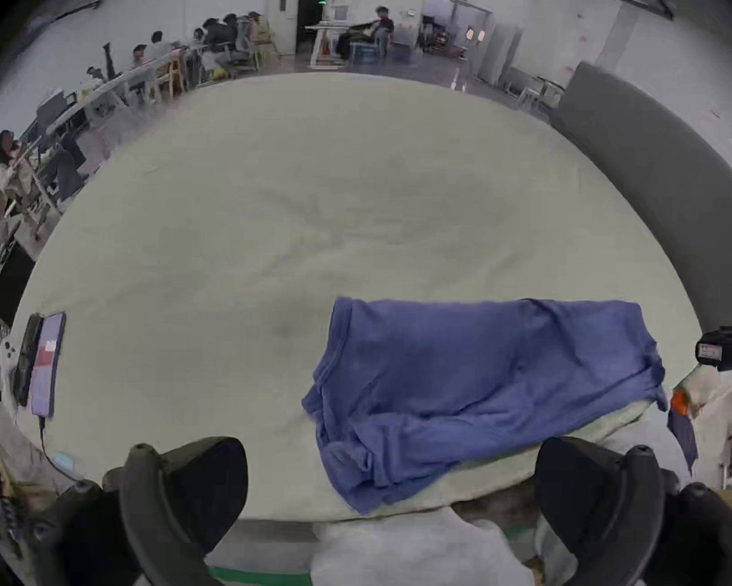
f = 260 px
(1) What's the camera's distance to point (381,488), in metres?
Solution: approximately 0.170 m
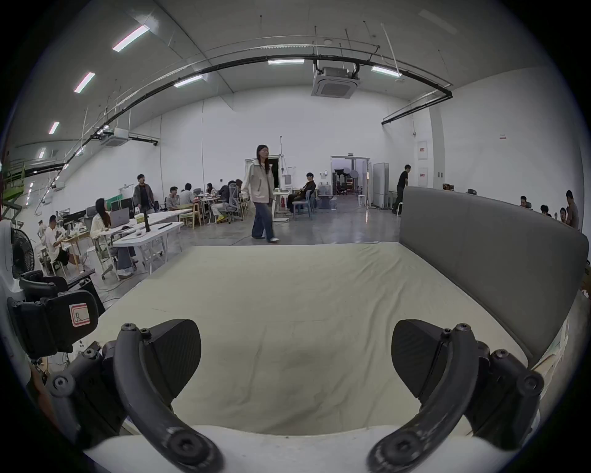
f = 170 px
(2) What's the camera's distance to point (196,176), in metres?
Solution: approximately 6.720 m
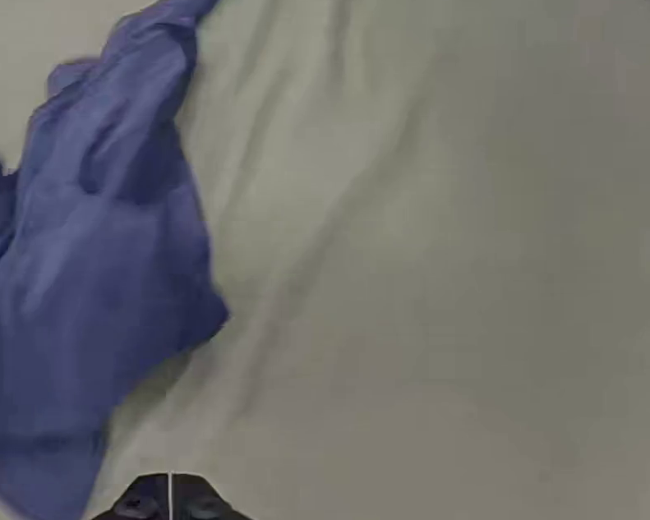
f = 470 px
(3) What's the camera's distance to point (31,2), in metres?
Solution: approximately 0.457 m
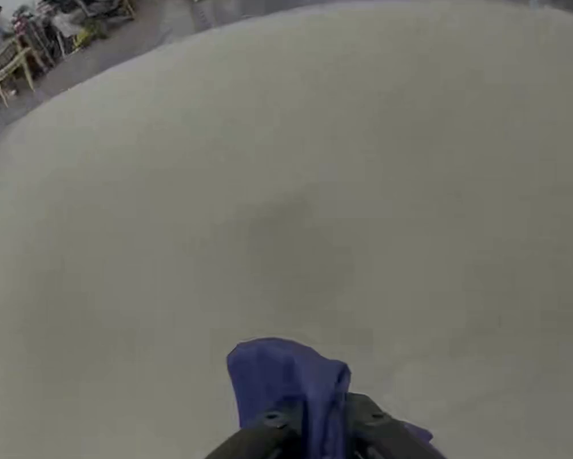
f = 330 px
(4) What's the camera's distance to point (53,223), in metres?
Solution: approximately 0.408 m
